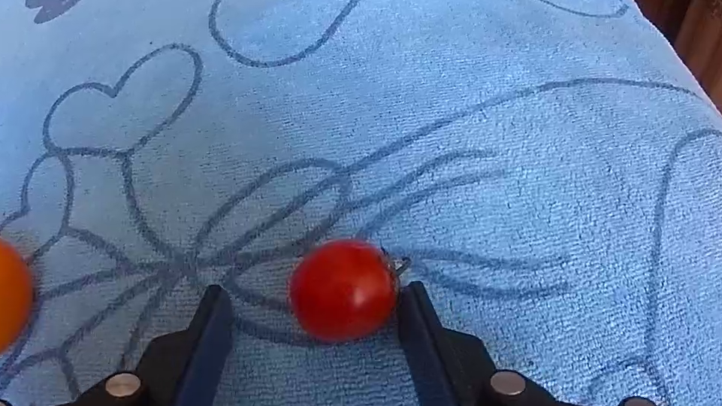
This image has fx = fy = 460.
Operator: Let's figure out how wide the tomato near 346,283 is. I need it in inches. Number only.
Robot: 1.1
Operator: checking depth order, the blue towel or the tomato near 346,283 nearer the camera?
Robot: tomato
